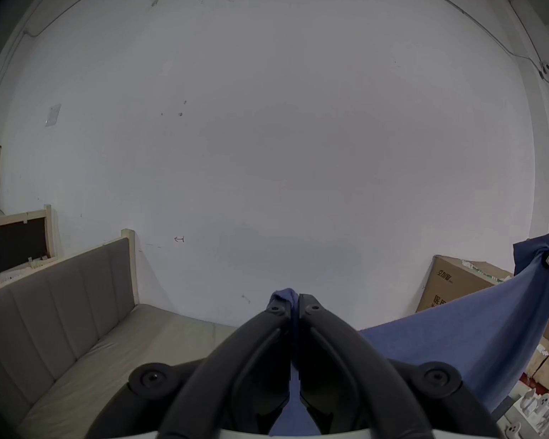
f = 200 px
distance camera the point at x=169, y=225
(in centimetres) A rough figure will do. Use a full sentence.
Looking through the camera, the point at x=169, y=225 is about 83 centimetres away.
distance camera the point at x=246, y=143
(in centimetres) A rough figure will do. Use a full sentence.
Looking through the camera, the point at x=246, y=143 is about 78 centimetres away.
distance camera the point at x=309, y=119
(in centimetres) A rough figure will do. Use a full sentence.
Looking through the camera, the point at x=309, y=119 is about 76 centimetres away.
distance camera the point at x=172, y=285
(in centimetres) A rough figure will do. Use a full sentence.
Looking through the camera, the point at x=172, y=285 is about 88 centimetres away.
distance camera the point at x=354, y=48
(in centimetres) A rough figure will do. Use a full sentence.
Looking through the camera, the point at x=354, y=48 is about 69 centimetres away.
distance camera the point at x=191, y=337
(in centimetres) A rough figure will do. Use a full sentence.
Looking through the camera, the point at x=191, y=337 is about 74 centimetres away.
